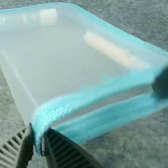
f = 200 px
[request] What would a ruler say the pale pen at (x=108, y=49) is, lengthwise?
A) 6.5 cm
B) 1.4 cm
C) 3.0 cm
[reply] A)
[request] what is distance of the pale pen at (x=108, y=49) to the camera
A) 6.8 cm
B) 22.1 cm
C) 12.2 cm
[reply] B)
